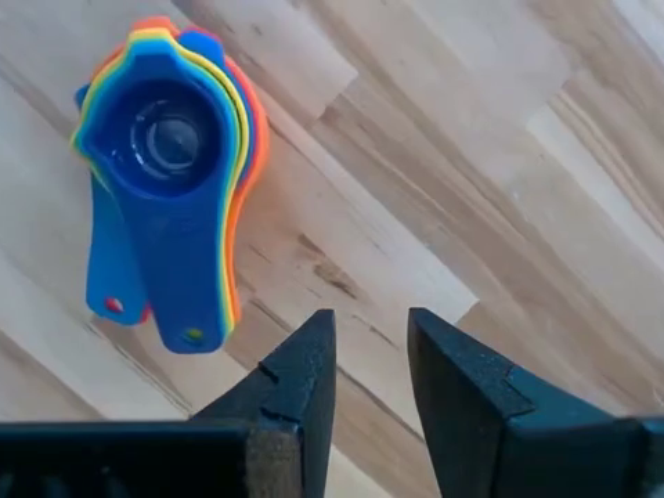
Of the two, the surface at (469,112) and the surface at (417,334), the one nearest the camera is the surface at (417,334).
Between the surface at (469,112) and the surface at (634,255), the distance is 13.2 cm.
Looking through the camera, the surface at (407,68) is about 25.1 cm away.
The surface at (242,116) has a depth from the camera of 19.5 cm.
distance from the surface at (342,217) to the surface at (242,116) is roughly 9.2 cm
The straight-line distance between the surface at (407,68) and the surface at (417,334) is 19.7 cm.
